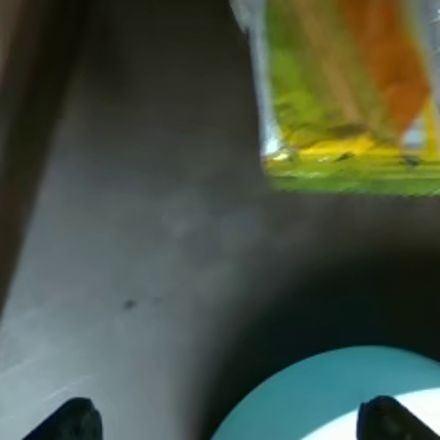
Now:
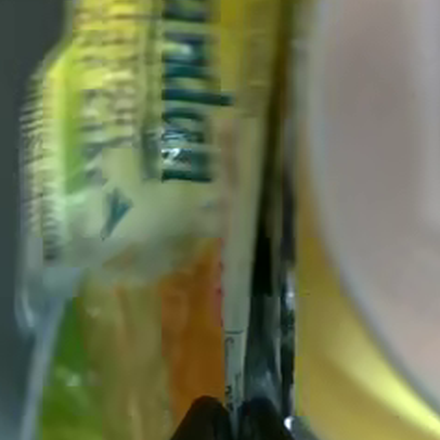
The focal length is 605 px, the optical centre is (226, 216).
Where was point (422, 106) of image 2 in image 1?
out of view
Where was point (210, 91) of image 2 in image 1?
out of view
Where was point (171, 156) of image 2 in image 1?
out of view
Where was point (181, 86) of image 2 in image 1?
out of view
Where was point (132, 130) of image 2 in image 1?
out of view
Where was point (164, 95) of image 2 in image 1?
out of view
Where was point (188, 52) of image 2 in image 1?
out of view
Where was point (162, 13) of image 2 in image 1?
out of view
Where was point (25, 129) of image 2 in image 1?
out of view
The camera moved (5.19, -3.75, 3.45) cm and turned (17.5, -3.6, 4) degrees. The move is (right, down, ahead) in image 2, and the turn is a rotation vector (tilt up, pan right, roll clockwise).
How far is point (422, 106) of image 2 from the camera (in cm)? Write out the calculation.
Same point in image 1: out of view, so can't triangulate
Estimated depth ≈ 12.6 cm
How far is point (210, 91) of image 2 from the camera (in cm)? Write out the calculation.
Same point in image 1: out of view, so can't triangulate
Estimated depth ≈ 10.0 cm
